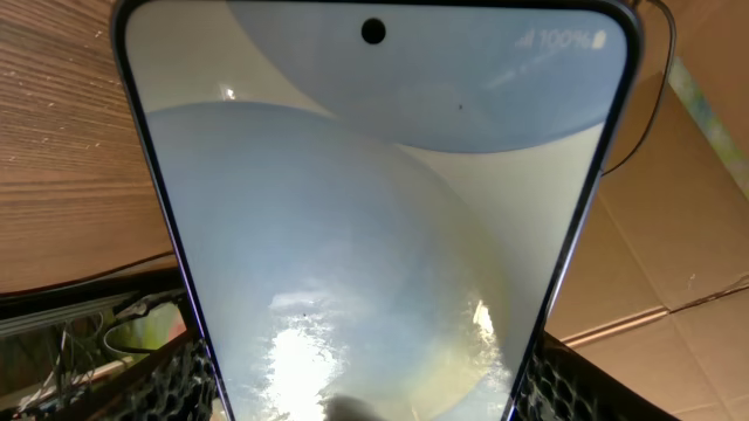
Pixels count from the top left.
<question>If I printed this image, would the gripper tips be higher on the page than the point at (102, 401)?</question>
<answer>Yes.</answer>
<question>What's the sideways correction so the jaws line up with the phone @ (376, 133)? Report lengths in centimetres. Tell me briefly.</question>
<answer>0.1 cm to the right, approximately.</answer>
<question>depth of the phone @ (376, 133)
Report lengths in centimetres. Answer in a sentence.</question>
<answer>The depth is 6.3 cm.</answer>
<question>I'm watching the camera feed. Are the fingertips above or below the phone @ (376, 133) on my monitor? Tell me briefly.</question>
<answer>The fingertips appear below the phone @ (376, 133) in the photo.</answer>
